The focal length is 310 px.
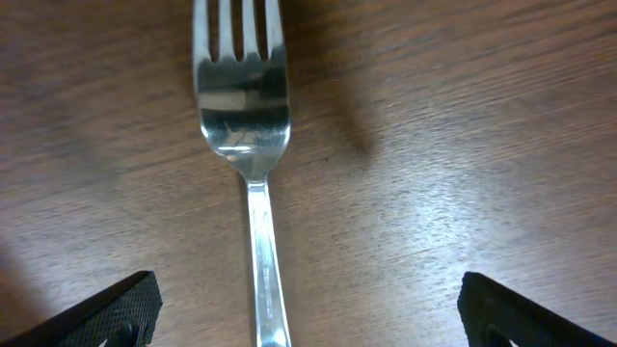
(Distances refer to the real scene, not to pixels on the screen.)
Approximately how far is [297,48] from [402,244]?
0.092 metres

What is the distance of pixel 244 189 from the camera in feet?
0.393

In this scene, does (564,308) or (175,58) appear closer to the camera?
(175,58)

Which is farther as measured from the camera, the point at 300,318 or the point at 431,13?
the point at 300,318

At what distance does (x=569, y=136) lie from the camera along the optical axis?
4.64 inches

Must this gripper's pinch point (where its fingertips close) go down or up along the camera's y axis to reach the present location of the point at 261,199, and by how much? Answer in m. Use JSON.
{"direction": "up", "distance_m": 0.025}

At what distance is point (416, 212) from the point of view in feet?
0.425

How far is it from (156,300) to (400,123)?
3.88 inches

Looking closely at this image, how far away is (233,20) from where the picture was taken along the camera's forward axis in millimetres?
91

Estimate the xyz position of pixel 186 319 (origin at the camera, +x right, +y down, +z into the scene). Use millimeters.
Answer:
(-58, 71, 150)

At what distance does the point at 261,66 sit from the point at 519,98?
9.0cm

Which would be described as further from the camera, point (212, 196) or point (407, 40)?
point (212, 196)

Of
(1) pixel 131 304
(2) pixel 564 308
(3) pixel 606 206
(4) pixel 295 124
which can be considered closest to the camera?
(1) pixel 131 304

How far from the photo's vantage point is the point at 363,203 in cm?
12.6

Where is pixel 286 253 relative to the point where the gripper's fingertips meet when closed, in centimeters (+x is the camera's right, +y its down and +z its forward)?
(-0.8, 0.0, 4.0)

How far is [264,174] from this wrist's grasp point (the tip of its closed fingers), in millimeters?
39

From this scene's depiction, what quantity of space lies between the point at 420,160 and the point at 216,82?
0.256 feet

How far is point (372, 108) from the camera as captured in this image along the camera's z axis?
10.8 cm

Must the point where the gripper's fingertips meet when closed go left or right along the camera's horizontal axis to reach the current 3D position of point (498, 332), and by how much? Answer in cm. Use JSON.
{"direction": "right", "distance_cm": 4.8}

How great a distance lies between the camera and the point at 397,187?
0.404ft

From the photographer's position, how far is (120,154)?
110 millimetres

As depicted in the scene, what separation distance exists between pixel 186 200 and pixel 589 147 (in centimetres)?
15.8

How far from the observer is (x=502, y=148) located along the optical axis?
0.118 m

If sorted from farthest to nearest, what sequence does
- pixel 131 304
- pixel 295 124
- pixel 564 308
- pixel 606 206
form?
pixel 564 308, pixel 606 206, pixel 295 124, pixel 131 304

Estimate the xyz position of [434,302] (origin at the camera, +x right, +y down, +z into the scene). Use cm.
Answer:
(6.4, 6.5, 15.5)

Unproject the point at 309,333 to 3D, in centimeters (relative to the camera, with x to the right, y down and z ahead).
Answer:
(0.2, 8.3, 16.0)

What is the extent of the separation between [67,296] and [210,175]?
93 mm
